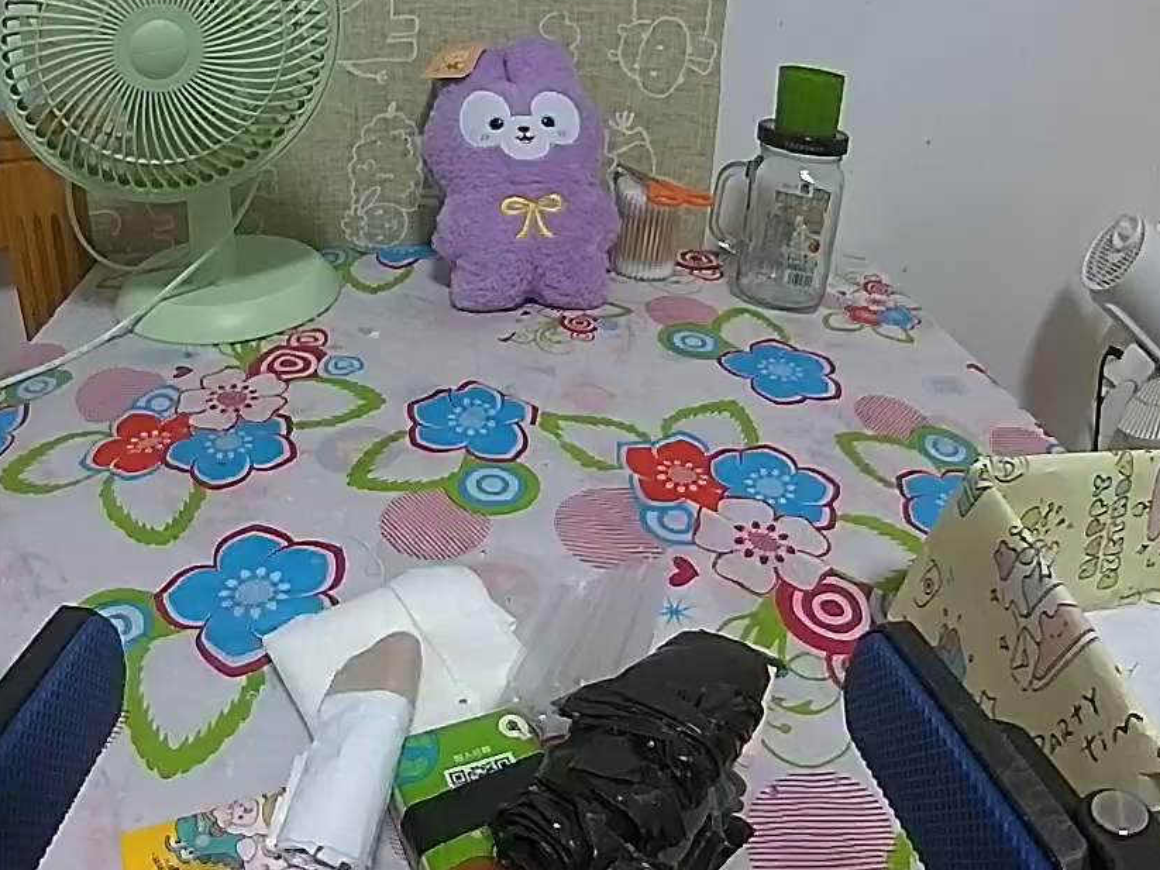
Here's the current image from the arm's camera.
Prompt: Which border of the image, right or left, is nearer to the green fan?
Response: Left.

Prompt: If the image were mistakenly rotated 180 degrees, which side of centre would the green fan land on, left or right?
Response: Right.

